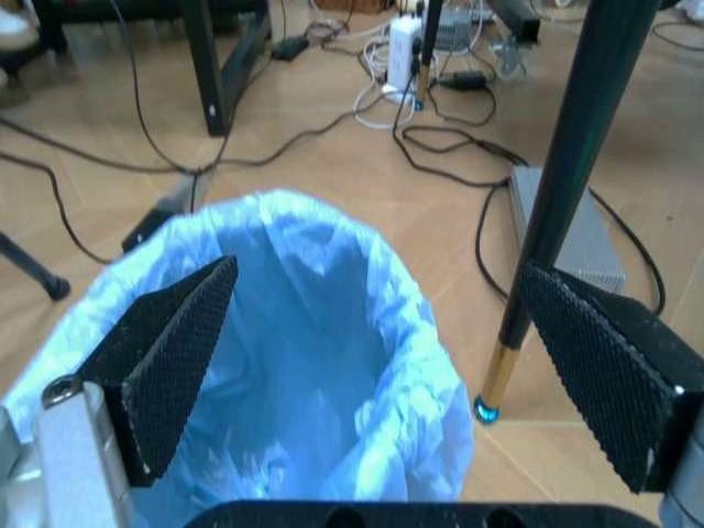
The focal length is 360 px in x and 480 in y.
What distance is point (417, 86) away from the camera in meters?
1.047

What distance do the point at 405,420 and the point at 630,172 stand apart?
916 mm

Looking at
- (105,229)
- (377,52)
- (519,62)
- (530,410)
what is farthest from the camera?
(377,52)

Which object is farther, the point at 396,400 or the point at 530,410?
the point at 530,410

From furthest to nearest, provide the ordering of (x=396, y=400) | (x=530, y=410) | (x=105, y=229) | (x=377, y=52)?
1. (x=377, y=52)
2. (x=105, y=229)
3. (x=530, y=410)
4. (x=396, y=400)

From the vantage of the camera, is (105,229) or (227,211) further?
(105,229)

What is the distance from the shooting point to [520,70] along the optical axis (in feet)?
3.856

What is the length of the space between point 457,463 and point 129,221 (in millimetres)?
794

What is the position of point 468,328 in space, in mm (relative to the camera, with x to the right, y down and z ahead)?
(188, 75, 567)

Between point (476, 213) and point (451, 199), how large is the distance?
2.43 inches

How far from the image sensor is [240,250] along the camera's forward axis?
1.074ft

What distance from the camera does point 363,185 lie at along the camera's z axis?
82.1cm

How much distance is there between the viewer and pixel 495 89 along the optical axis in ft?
3.693

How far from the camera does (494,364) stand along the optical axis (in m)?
0.434

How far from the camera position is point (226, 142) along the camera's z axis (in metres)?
0.971

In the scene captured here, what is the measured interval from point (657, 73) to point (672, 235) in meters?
0.755

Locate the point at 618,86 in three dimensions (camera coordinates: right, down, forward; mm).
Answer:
(217, -109, 286)

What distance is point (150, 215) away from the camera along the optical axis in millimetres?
730

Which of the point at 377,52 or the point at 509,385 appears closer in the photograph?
the point at 509,385

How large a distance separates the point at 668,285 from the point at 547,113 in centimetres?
53.9

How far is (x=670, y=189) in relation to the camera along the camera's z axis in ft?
2.531

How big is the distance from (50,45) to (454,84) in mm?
1702

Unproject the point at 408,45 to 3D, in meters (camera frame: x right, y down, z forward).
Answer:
(0.164, -0.467, 1.003)
